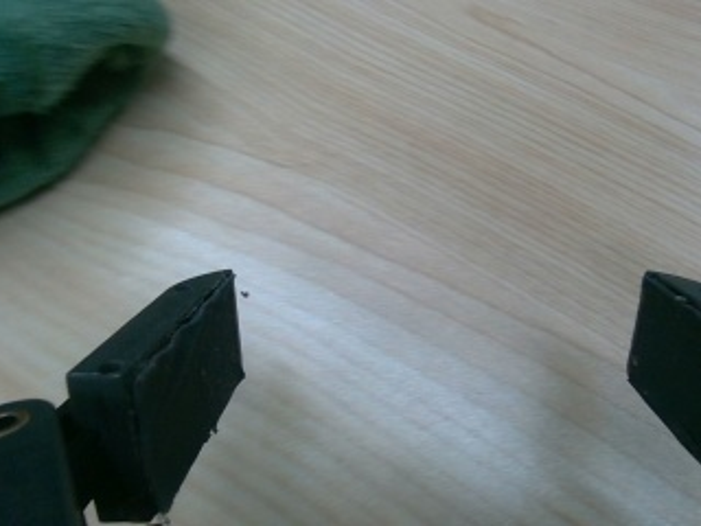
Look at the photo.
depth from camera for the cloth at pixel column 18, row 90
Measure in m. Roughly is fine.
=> 0.12 metres
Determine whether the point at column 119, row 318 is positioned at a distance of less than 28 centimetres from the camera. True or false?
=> true
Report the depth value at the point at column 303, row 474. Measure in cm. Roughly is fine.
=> 11 centimetres
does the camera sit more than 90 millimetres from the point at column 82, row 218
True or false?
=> true
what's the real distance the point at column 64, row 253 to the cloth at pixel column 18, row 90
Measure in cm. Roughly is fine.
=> 4 centimetres
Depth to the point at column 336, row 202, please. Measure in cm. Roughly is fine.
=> 14 centimetres
